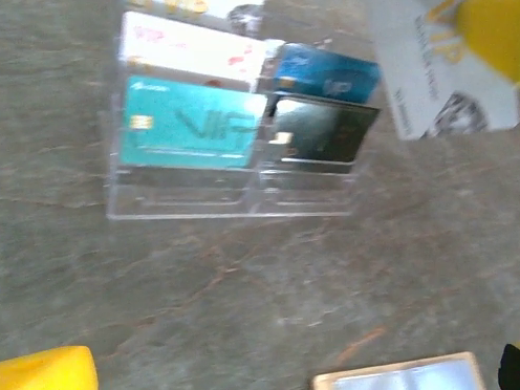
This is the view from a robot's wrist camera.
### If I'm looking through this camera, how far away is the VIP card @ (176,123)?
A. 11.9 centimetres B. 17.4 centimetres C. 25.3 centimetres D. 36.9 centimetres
C.

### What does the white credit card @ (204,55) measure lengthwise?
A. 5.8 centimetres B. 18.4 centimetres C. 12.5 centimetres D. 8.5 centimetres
D.

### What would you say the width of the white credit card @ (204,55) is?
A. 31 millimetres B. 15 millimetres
A.

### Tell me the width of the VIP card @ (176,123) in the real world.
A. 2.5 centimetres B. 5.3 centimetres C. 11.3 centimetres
B.

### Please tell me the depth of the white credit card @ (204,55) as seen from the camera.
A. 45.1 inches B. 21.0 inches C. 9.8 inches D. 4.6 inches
C.

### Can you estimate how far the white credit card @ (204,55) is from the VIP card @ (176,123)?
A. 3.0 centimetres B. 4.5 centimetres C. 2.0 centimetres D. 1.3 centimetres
B.

